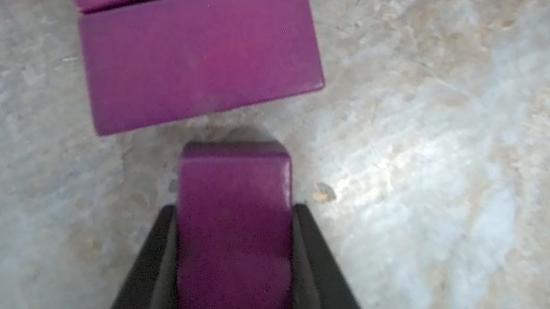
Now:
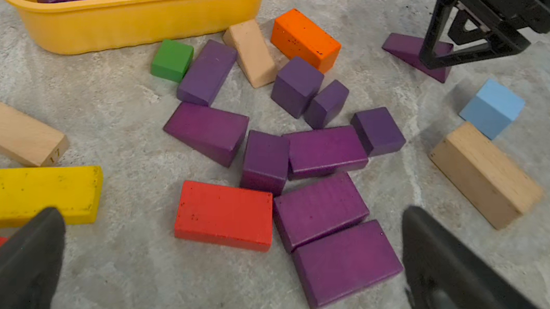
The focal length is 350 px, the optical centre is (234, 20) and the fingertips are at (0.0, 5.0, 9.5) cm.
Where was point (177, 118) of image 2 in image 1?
out of view
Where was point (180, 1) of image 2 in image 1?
out of view
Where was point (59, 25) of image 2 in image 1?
out of view
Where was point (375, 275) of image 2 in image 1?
[248, 92]
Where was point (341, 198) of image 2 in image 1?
out of view
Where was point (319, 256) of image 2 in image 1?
[131, 39]
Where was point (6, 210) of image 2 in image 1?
out of view
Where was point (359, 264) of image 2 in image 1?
[220, 66]
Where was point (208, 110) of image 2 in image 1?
out of view
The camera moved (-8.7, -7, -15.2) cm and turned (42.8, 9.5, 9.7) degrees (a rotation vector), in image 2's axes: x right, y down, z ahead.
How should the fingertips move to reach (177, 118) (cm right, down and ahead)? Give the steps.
Same point in image 1: out of view, so can't triangulate
Depth by eye ≈ 27.2 cm
Right of the camera ≈ -4.4 cm
Down from the camera ≈ 7.1 cm
From the fingertips = (right, down, depth) − fingertips = (-4.4, 7.1, 27.2) − (0.0, 5.0, 9.5) = (-4.4, 2.1, 17.7) cm
Between the fingers? no
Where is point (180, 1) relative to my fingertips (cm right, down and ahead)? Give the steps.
Same point in image 1: out of view, so can't triangulate
Depth by eye ≈ 29.4 cm
Right of the camera = (x − centre x) × depth ÷ focal length = (180 − 234) × 29.4 ÷ 350 = -4.5 cm
Down from the camera = (y − centre y) × depth ÷ focal length = (1 − 20) × 29.4 ÷ 350 = -1.6 cm
From the fingertips = (right, down, depth) − fingertips = (-4.5, -1.6, 29.4) − (0.0, 5.0, 9.5) = (-4.5, -6.6, 19.9) cm
Between the fingers? no
